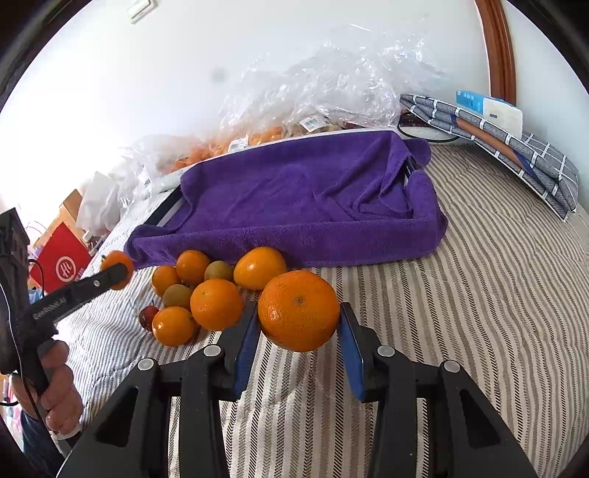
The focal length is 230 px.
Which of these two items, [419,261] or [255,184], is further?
[255,184]

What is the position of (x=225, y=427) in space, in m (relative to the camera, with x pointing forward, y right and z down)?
(0.102, -0.045, 0.110)

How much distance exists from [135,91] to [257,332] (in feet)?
2.248

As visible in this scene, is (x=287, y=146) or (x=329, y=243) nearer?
(x=329, y=243)

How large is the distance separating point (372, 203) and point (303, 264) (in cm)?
9.1

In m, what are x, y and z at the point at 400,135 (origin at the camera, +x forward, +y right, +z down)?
(0.285, 0.154, -0.172)

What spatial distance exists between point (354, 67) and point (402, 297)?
0.376 m

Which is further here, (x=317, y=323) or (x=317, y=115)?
(x=317, y=115)

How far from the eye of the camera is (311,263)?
0.174m

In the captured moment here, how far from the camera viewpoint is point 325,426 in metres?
0.095

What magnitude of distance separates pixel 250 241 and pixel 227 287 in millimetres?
42

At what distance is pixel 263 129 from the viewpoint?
0.402 metres

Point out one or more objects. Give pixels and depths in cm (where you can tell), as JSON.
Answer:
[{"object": "red bag", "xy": [61, 263]}, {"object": "folded grey checked cloth", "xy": [515, 147]}, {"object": "purple towel", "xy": [295, 195], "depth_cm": 25.4}]

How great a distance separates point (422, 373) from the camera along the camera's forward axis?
65mm

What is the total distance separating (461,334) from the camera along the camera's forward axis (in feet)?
0.355

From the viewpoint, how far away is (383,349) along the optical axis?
0.076m

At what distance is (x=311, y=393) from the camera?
0.363ft

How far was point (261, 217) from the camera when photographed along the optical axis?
24.0cm
